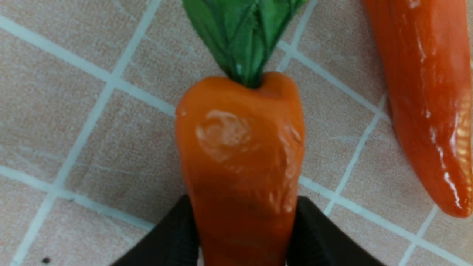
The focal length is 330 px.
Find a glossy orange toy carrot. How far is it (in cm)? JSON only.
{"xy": [240, 130], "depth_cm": 8.6}
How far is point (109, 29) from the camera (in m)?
0.107
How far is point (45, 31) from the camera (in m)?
0.101
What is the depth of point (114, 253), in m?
0.116
